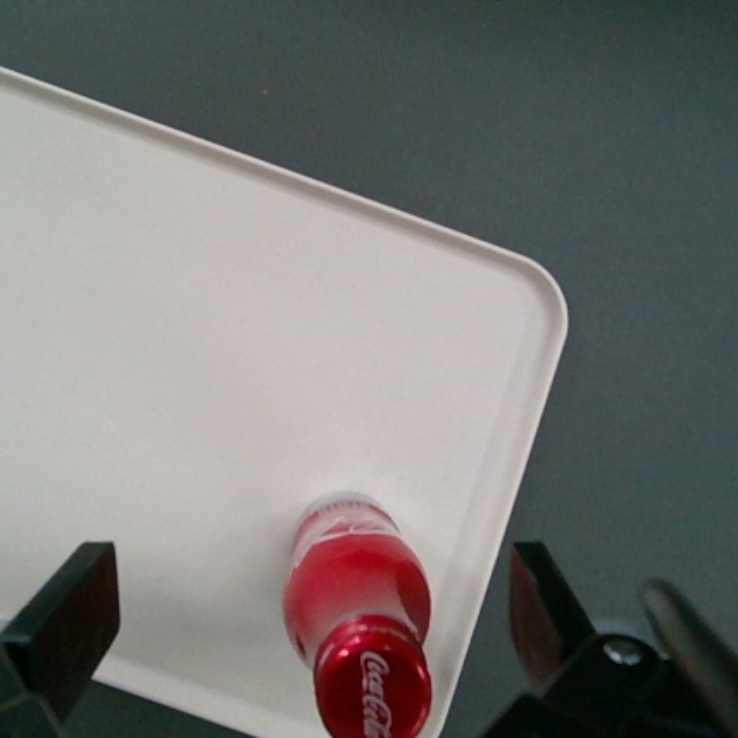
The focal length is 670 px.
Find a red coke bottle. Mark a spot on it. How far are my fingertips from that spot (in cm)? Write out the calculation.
Where the fingertips would meet: at (306, 553), depth ~ 15.5 cm
Red coke bottle: at (357, 600), depth ~ 19.7 cm
Ahead = object depth - fingertip depth = 19.7 - 15.5 = 4.2 cm
Right of the fingertips ~ 1.3 cm
Down from the fingertips ~ 2.9 cm
Distance = sqrt(ahead**2 + right**2 + down**2) = sqrt(4.2**2 + 1.3**2 + 2.9**2) = 5.3 cm
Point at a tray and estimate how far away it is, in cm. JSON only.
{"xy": [81, 323], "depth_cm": 33.5}
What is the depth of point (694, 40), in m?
0.384
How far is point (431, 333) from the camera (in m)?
0.347
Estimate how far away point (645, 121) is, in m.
0.375
